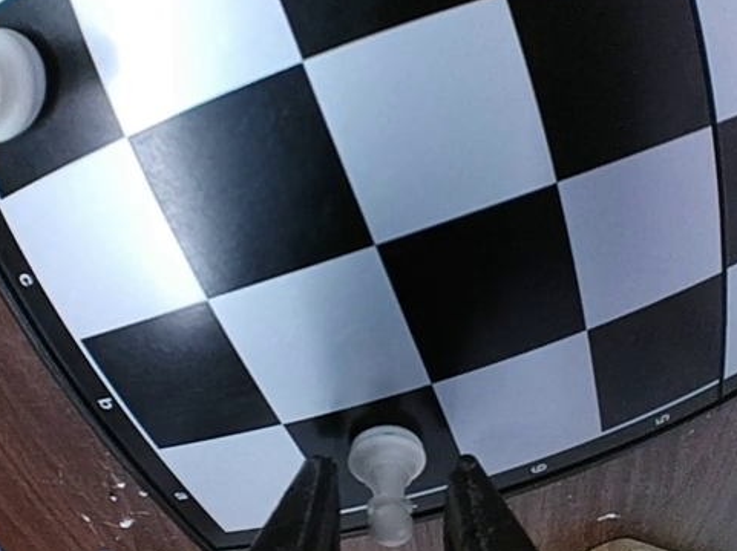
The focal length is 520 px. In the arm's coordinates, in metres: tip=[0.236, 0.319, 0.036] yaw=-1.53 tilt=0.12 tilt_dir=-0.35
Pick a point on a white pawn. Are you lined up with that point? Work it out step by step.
White pawn: at (386, 456)
Where the gripper would land: (391, 478)
Error right in the picture ~ -0.001 m
Error up in the picture ~ 0.003 m
Picture right, in the arm's axes = (cos(yaw), sin(yaw)) = (cos(-1.53), sin(-1.53)) = (0.041, -0.999)
Picture up, in the arm's axes = (-sin(yaw), cos(yaw)) = (0.999, 0.041)
Move = error right * picture right + error up * picture up = -0.001 * (0.041, -0.999) + 0.003 * (0.999, 0.041) = (0.003, 0.001) m
Goal = tip + move = (0.236, 0.319) + (0.003, 0.001) = (0.239, 0.320) m
Length of the move = sqrt(0.003**2 + 0.001**2) = 0.003 m
Lined up (within 0.02 m)? 0.003 < 0.02, so yes
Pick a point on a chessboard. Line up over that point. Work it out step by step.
Chessboard: at (455, 138)
Where the gripper would land: (391, 478)
Error right in the picture ~ 0.012 m
Error up in the picture ~ 0.065 m
Picture right, in the arm's axes = (cos(yaw), sin(yaw)) = (cos(-1.53), sin(-1.53)) = (0.041, -0.999)
Picture up, in the arm's axes = (-sin(yaw), cos(yaw)) = (0.999, 0.041)
Move = error right * picture right + error up * picture up = 0.012 * (0.041, -0.999) + 0.065 * (0.999, 0.041) = (0.065, -0.009) m
Goal = tip + move = (0.236, 0.319) + (0.065, -0.009) = (0.301, 0.310) m
Length of the move = sqrt(0.065**2 + (-0.009)**2) = 0.066 m
Already lined up (within 0.02 m)? 0.066 >= 0.02, so no
